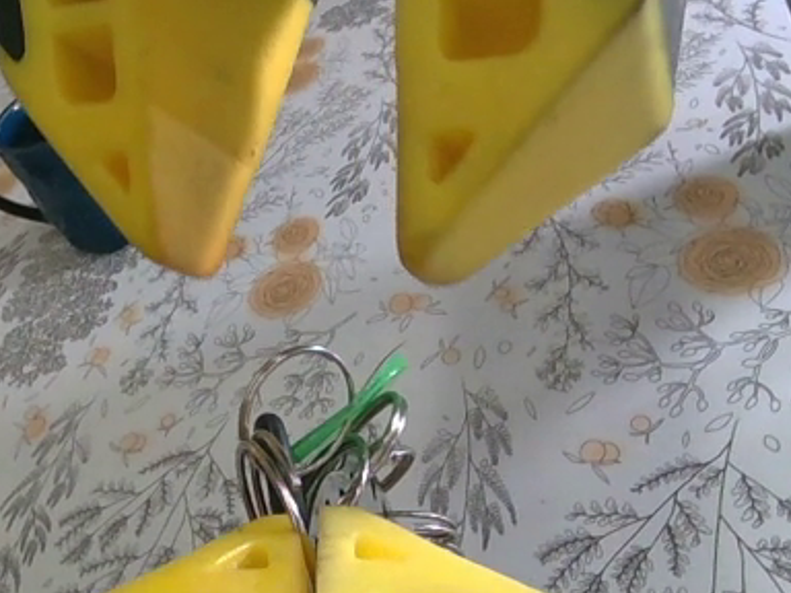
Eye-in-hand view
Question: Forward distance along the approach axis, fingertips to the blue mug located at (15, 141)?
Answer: 15.4 in

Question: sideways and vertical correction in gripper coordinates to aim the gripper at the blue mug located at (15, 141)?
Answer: left by 6.8 in, down by 2.9 in

